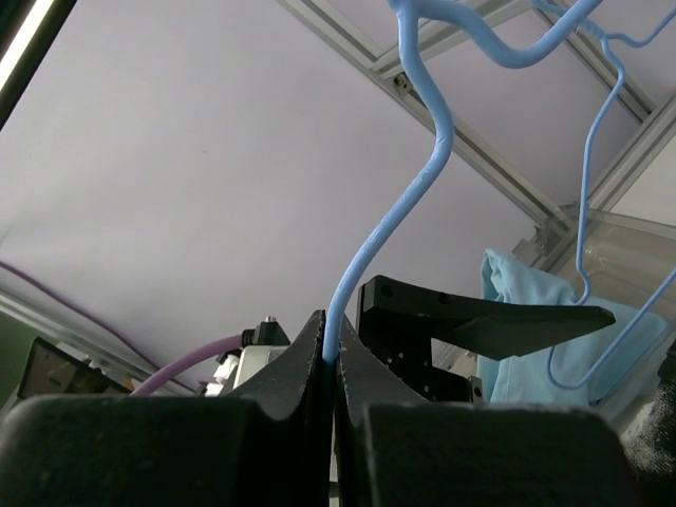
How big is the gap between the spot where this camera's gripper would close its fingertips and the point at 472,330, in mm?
112

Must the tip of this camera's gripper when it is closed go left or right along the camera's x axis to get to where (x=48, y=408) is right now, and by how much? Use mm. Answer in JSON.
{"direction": "left", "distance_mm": 20}

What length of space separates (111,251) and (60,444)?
2.765 feet

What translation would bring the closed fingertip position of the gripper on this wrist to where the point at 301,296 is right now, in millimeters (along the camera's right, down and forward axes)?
(-70, 59, 686)

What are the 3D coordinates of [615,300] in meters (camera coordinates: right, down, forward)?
(0.433, 0.068, 0.639)

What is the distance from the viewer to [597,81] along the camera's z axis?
0.786 meters

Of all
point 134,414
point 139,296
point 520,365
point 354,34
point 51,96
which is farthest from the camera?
point 139,296

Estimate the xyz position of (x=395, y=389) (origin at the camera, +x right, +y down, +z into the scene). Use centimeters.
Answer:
(1.1, 2.5, 7.9)

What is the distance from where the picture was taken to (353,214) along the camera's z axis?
0.792 m

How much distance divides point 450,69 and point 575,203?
341 millimetres

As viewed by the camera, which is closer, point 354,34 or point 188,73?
point 354,34

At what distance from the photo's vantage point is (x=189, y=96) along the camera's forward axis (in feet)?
2.304

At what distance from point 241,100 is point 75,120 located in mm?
283

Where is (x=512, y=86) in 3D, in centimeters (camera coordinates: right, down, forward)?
(32.7, -31.9, 76.7)

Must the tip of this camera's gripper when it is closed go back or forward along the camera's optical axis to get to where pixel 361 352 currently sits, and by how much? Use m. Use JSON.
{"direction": "back", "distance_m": 0.048}

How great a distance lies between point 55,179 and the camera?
72.1 cm

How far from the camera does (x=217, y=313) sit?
32.66 inches

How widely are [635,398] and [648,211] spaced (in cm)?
35.0

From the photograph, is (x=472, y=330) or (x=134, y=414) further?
(x=472, y=330)

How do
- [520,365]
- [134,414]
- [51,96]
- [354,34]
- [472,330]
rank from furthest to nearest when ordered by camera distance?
1. [51,96]
2. [354,34]
3. [520,365]
4. [472,330]
5. [134,414]

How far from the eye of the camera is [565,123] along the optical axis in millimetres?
803

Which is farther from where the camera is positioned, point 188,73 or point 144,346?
point 144,346

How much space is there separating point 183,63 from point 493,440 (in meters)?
0.784

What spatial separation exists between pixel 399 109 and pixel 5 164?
2.272 ft

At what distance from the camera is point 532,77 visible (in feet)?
2.519

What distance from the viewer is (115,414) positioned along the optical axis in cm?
3.3

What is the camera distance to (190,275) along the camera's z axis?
31.48 inches
